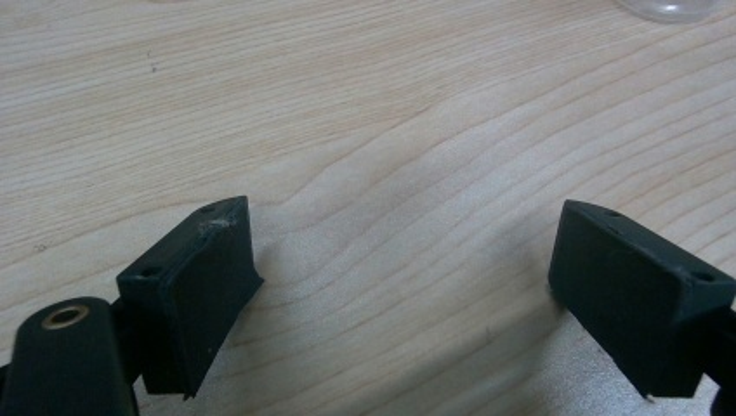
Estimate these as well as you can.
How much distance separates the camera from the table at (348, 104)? In this image, the depth of the table at (348, 104) is roughly 5.1 in.
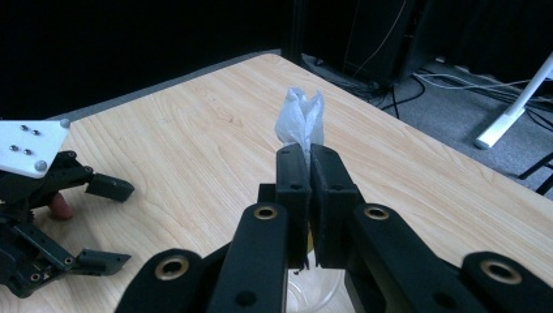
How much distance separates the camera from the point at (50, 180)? In this image, the depth of the point at (50, 180) is roughly 9.6 in.
